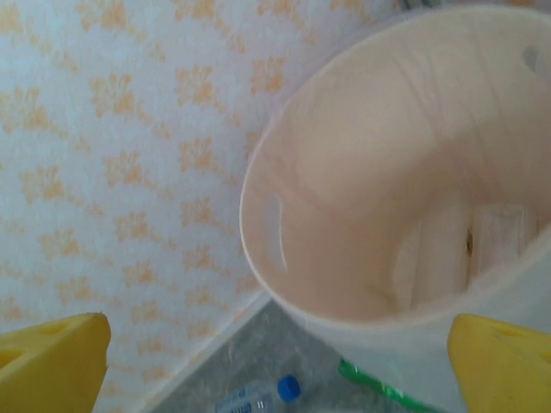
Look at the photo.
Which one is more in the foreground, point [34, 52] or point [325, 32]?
Point [34, 52] is the nearer one.
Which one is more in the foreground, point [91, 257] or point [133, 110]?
Point [133, 110] is the nearer one.
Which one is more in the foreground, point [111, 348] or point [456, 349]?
Point [456, 349] is the nearer one.
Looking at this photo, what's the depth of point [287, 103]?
Roughly 34.3 cm from the viewpoint.
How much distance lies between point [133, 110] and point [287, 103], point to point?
19.1 cm
